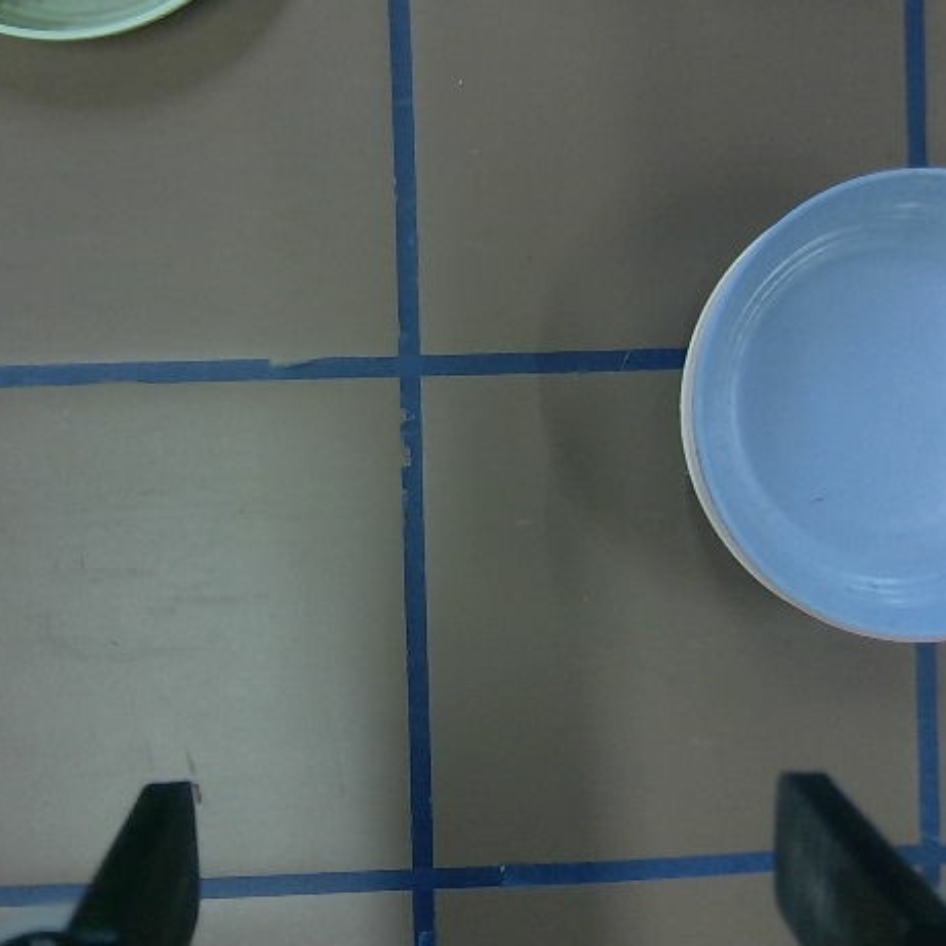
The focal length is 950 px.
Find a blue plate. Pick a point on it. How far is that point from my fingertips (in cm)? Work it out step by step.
Where the fingertips would meet: at (479, 798), depth ≈ 16.0 cm
Blue plate: at (881, 403), depth ≈ 44.4 cm
Forward = object depth - fingertip depth = 44.4 - 16.0 = 28.4 cm
Right of the fingertips ≈ 21.0 cm
Down from the fingertips ≈ -8.3 cm
Distance = sqrt(forward^2 + right^2 + down^2) = sqrt(28.4^2 + 21.0^2 + (-8.3)^2) = 36.3 cm
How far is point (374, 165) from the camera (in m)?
0.443
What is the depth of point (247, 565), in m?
0.443
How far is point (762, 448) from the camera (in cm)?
44.0
